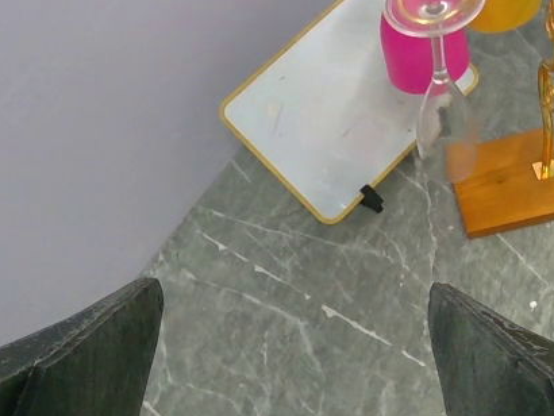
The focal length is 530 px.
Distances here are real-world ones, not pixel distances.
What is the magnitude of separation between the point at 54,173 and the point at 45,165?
0.015 meters

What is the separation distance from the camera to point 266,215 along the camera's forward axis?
0.746 m

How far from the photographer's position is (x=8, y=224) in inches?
23.81

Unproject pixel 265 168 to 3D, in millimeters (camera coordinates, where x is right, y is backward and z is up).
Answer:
(-17, -795, 59)

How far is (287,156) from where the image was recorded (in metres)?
0.676

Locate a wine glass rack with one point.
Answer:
(516,185)

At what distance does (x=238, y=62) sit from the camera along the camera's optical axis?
76.8 centimetres

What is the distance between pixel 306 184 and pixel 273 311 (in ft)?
0.541

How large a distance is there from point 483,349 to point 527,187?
55.5 centimetres

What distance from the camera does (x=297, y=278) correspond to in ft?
2.211

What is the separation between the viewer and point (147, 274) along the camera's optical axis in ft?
2.523

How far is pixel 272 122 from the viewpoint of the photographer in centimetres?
68.2

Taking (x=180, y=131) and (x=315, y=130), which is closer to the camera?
(x=315, y=130)

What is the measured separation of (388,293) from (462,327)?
19.89 inches

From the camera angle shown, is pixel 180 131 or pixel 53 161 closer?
pixel 53 161

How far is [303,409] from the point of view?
582 millimetres

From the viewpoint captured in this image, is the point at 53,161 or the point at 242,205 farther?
the point at 242,205

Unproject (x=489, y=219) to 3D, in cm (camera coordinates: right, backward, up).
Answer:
(24.5, -59.9, -1.3)
